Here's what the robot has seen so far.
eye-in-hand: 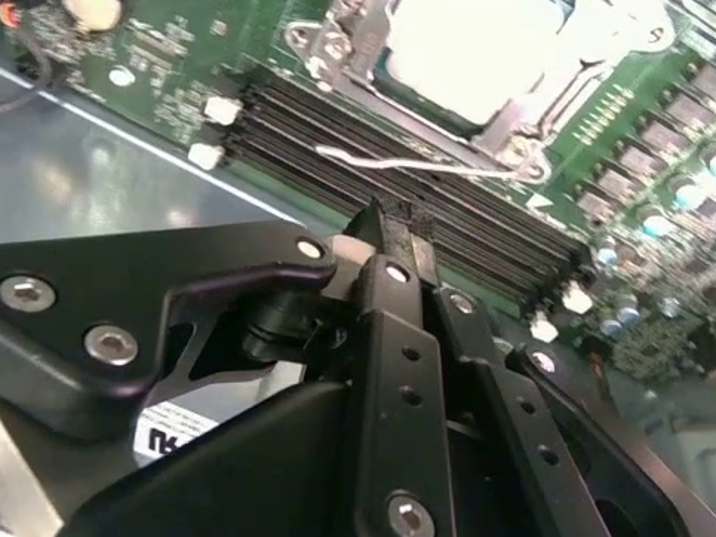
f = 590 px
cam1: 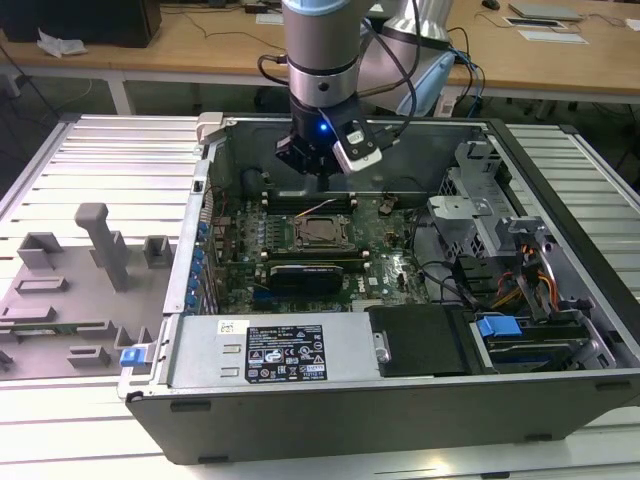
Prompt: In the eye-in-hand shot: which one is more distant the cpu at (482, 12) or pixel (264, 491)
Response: cpu at (482, 12)

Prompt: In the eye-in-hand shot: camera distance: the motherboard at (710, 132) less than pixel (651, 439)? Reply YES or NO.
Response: YES.

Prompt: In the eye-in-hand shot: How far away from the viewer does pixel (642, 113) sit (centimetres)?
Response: 18.9

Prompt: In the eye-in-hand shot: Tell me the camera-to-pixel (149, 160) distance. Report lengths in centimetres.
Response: 21.8

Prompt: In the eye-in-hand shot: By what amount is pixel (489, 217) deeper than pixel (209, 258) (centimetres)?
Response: 13.0

